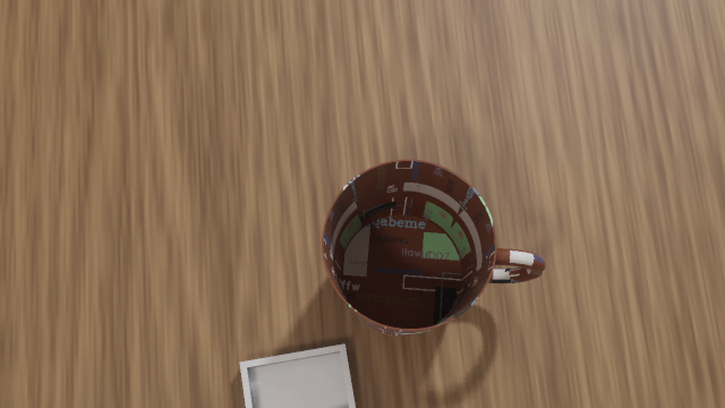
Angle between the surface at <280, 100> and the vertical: 90°
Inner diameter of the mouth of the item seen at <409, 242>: 0.097 m
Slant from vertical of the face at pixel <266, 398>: 90°
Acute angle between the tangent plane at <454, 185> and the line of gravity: 3°
